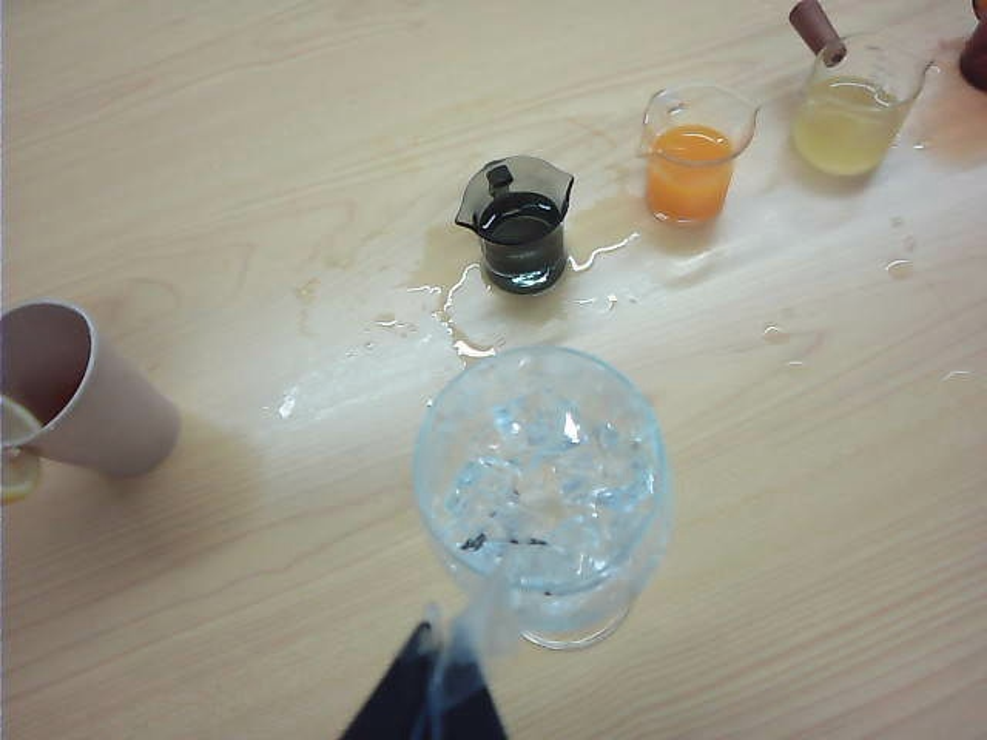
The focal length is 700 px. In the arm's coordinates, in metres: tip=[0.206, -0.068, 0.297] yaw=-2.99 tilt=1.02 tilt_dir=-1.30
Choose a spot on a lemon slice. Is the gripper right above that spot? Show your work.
Lemon slice: pixel (22, 469)
Where the gripper would land: (580, 728)
Gap right in the image ≈ -0.246 m
Gap up in the image ≈ 0.097 m
Image right, in the arm's axes = (cos(yaw), sin(yaw)) = (cos(-2.99), sin(-2.99)) = (-0.989, -0.151)
Image up, in the arm's axes = (-sin(yaw), cos(yaw)) = (0.151, -0.989)
Move = gap right · image right + gap up · image up = -0.246 · (-0.989, -0.151) + 0.097 · (0.151, -0.989) = (0.258, -0.059) m
New position = tip + move = (0.206, -0.068) + (0.258, -0.059) = (0.464, -0.127) m
Distance to move = √(0.258² + (-0.059)²) = 0.265 m
Lined up (within 0.02 m)? 0.265 ≥ 0.02, so no
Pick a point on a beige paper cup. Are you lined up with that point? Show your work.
Beige paper cup: pixel (104, 420)
Where the gripper would land: (580, 728)
Gap right in the image ≈ -0.224 m
Gap up in the image ≈ 0.128 m
Image right, in the arm's axes = (cos(yaw), sin(yaw)) = (cos(-2.99), sin(-2.99)) = (-0.989, -0.151)
Image up, in the arm's axes = (-sin(yaw), cos(yaw)) = (0.151, -0.989)
Move = gap right · image right + gap up · image up = -0.224 · (-0.989, -0.151) + 0.128 · (0.151, -0.989) = (0.241, -0.093) m
New position = tip + move = (0.206, -0.068) + (0.241, -0.093) = (0.447, -0.161) m
Distance to move = √(0.241² + (-0.093)²) = 0.258 m
Lined up (within 0.02 m)? 0.258 ≥ 0.02, so no
